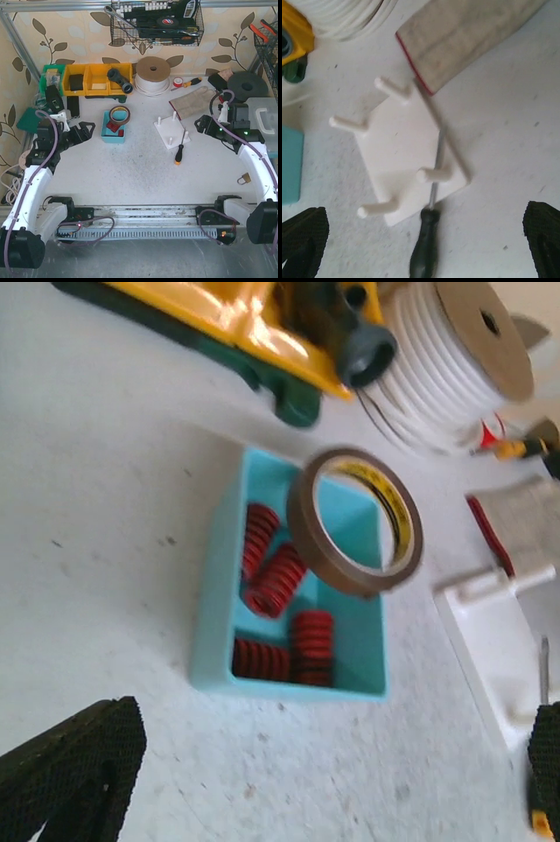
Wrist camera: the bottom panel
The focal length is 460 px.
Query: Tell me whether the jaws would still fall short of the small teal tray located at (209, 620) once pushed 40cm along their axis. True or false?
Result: False.
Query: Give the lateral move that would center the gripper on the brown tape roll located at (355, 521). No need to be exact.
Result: I'd say 1cm right.
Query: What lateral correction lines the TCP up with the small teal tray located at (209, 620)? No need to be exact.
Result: I'd say 8cm left.
